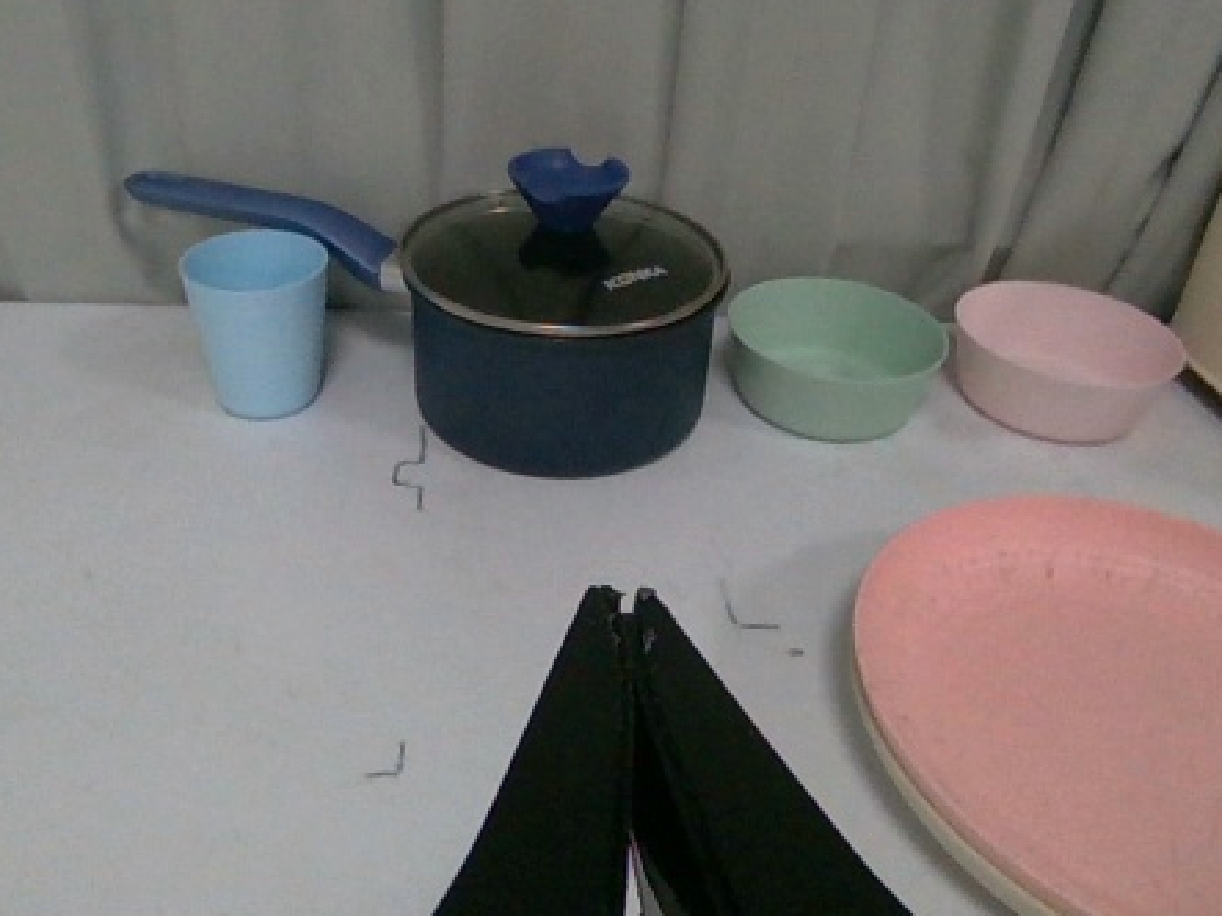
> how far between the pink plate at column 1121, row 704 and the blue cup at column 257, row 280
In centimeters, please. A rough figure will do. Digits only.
45
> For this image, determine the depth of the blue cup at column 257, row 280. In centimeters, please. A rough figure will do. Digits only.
60
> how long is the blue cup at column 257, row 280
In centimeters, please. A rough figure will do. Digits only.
10
